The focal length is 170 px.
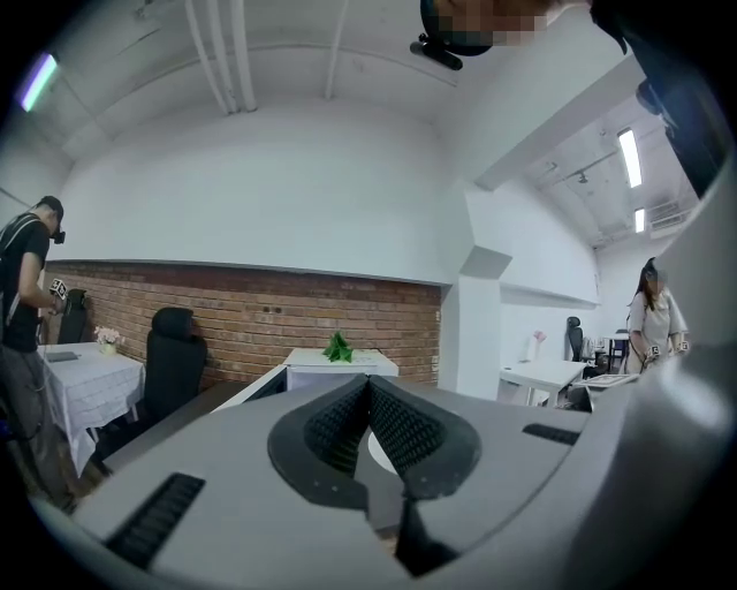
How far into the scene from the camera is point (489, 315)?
3.489ft

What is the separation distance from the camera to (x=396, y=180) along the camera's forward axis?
1109mm

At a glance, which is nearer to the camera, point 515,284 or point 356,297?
point 356,297

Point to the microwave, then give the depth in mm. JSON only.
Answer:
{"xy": [341, 370], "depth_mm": 604}

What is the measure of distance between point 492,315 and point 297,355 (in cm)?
124.1

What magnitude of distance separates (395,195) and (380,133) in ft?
2.315

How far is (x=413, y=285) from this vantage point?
3.829 feet

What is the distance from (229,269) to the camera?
873 mm

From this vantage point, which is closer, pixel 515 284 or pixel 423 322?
pixel 423 322

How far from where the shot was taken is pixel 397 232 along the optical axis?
1.041 meters

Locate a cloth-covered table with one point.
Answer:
(75,386)

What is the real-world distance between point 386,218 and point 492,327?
103.8 centimetres

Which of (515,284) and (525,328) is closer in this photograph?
(515,284)

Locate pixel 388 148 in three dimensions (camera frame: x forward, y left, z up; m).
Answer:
(1.151, -0.160, 1.164)

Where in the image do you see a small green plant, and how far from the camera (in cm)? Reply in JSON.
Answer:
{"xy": [339, 347], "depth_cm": 68.3}

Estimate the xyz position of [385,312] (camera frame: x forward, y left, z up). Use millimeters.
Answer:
(1087, -104, -126)

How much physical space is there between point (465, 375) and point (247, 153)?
2.075 m

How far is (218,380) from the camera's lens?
2.487ft

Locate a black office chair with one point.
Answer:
(171, 356)

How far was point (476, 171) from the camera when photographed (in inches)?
39.20

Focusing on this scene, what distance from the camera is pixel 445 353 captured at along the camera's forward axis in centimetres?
109.1
